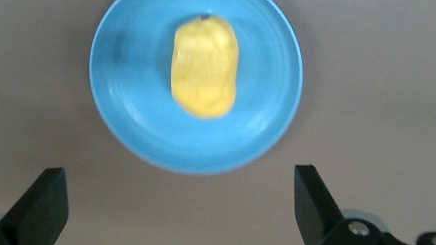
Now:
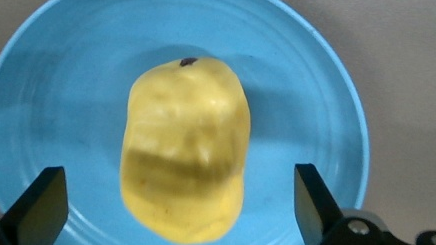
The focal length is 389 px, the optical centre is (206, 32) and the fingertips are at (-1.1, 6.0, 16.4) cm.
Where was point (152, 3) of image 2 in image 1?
out of view
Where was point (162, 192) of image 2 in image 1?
[194, 84]
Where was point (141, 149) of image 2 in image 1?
[183, 62]
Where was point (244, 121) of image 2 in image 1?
[235, 48]
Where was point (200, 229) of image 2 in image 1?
[213, 103]
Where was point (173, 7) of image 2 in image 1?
out of view
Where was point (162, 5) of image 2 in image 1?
out of view
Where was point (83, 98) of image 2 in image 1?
[145, 43]
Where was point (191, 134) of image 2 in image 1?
[209, 53]
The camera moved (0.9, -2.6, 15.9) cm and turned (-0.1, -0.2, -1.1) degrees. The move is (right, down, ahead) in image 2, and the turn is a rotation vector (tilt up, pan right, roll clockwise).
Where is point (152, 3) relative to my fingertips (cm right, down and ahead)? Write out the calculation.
Same point in image 1: out of view, so can't triangulate
Estimated depth ≈ 18.9 cm
Right of the camera = (x − centre x) × depth / focal length = (152 − 206) × 18.9 / 389 = -2.6 cm
Down from the camera = (y − centre y) × depth / focal length = (3 − 32) × 18.9 / 389 = -1.4 cm
From the fingertips = (right, down, depth) − fingertips = (-2.6, -1.4, 18.9) − (-1.1, 6.0, 16.4) = (-1.5, -7.4, 2.5) cm
Between the fingers? no
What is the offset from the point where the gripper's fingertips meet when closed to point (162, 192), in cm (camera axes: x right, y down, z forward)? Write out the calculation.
Same point in image 1: (194, 84)
Lens distortion: small
Corrected for the turn = (194, 84) rotated by (0.1, 0.2, 1.1) degrees = (194, 83)
Disparity in y = 83 − 192 = -109 px
Pixels from centre = 83 − 32 = 51 px
Depth = (focal length × move down − pixels from centre × move ahead) / disparity = (389 × (-2.6) − 51 × 15.9) / (-109) = (-1011.4 − 810.9) / (-109) = -1822.3 / (-109) = 16.7 cm
Right of the camera = (x − centre x) × depth / focal length = (162 − 206) × 16.7 / 389 = -1.9 cm
Down from the camera = (y − centre y) × depth / focal length = (192 − 32) × 16.7 / 389 = 6.9 cm
From the fingertips = (right, down, depth) − fingertips = (-1.9, 6.9, 16.7) − (-1.1, 6.0, 16.4) = (-0.8, 0.9, 0.3) cm
Between the fingers? yes
